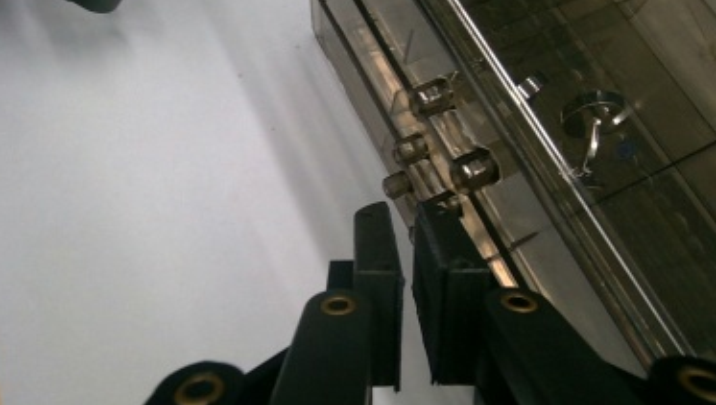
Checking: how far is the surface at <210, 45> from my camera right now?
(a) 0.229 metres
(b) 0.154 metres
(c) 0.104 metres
a
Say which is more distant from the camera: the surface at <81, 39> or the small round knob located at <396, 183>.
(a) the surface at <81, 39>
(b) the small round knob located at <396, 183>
a
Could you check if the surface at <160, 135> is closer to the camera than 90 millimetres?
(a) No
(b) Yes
a
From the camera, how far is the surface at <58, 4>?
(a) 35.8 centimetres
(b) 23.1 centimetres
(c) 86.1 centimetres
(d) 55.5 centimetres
b
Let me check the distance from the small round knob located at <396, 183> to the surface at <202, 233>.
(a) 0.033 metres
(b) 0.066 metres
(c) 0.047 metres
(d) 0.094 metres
d
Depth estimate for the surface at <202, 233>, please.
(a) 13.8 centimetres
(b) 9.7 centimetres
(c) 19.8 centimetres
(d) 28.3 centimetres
c
